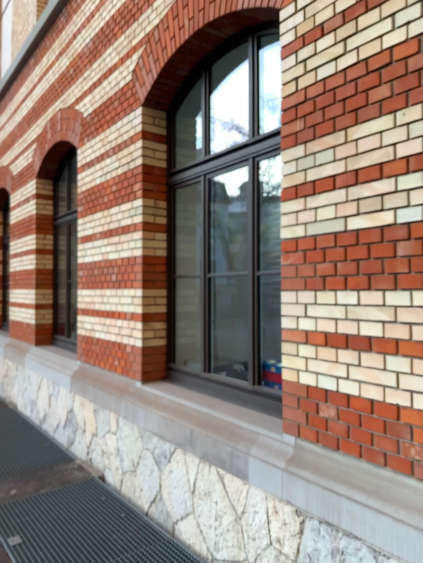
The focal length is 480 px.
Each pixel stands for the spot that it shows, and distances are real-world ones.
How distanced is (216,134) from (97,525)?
313 cm

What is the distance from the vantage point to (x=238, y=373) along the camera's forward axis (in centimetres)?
349

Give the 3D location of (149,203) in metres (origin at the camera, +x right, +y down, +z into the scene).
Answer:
(-0.54, -0.68, 4.14)

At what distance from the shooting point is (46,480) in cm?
417

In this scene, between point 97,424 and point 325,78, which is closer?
point 325,78

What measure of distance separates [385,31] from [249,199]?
1372mm

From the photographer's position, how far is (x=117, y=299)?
175 inches

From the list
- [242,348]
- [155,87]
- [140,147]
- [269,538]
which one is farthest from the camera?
[140,147]

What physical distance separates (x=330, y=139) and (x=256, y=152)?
0.93 meters

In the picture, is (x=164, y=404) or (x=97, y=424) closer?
(x=164, y=404)

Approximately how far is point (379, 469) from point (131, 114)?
3.56 meters

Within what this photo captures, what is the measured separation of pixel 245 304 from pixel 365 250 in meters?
1.22

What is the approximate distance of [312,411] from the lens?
8.04 feet

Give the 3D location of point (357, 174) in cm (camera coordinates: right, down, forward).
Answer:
(68, -50, 222)

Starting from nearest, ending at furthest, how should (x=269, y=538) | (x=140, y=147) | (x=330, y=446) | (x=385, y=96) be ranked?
(x=385, y=96)
(x=330, y=446)
(x=269, y=538)
(x=140, y=147)

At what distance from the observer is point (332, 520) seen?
2.21 meters

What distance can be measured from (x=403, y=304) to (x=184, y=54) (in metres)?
2.61

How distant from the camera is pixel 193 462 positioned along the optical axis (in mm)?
3183

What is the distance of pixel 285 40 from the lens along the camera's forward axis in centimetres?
262

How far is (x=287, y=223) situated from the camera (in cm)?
260

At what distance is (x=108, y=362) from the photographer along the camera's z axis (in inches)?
181

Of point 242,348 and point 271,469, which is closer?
point 271,469

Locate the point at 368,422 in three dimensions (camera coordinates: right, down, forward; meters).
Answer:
(0.71, 0.64, 2.17)
